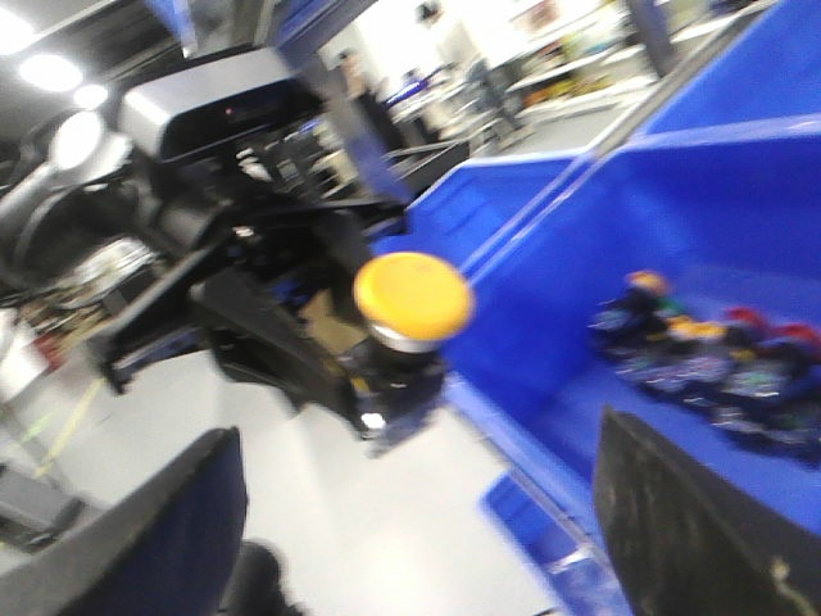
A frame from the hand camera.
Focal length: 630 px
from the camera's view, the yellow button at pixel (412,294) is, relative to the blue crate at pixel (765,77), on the left.
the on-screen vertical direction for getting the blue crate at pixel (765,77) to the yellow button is down
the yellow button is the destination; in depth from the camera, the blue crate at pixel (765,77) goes closer
